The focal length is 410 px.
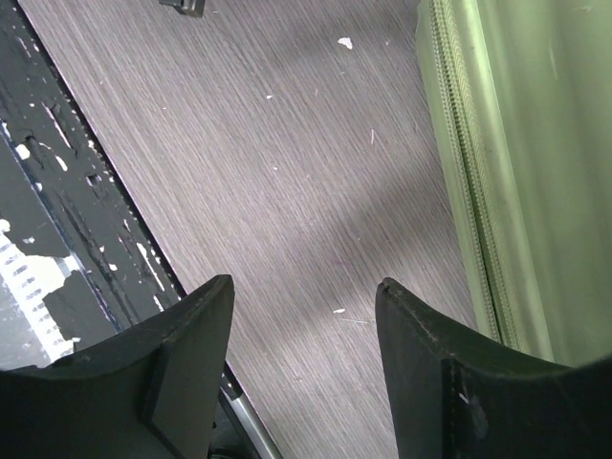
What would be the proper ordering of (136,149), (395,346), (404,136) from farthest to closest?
(136,149) → (404,136) → (395,346)

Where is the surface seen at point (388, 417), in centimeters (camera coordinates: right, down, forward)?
(6.1, 13.8, 30.0)

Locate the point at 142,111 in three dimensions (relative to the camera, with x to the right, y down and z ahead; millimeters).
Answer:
(-120, -86, 303)

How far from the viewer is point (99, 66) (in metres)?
0.304

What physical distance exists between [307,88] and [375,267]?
0.132 metres

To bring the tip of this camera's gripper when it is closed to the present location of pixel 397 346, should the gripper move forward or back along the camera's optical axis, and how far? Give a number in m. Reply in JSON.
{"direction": "back", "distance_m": 0.037}

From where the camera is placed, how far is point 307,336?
30.3cm

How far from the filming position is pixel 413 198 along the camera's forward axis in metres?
0.281

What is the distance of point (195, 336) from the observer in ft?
0.333

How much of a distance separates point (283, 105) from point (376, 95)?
0.209ft

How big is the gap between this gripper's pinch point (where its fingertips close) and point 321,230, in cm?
14.5

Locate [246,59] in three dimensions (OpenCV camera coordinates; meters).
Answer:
(-0.041, -0.118, 0.288)

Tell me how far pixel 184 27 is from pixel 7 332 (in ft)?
0.920

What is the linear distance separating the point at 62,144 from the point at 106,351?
0.949ft

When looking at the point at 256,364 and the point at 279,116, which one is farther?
the point at 256,364

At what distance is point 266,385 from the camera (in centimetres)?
31.2

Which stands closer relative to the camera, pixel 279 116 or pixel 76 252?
pixel 279 116

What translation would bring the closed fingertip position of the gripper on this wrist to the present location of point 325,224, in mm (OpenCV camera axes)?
(16, -23, 143)

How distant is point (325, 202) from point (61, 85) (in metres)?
0.218

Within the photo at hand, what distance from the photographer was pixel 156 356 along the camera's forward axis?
3.09 inches

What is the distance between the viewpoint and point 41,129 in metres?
0.316

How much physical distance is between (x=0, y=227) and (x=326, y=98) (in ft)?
0.901

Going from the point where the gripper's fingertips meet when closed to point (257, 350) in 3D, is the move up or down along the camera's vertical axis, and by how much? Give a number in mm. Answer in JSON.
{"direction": "down", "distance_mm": 71}

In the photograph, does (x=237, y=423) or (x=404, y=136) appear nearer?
(x=404, y=136)

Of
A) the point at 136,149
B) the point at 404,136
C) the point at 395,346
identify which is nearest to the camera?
the point at 395,346

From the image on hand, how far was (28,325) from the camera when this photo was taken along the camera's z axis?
33.4 cm

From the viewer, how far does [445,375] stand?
74 millimetres
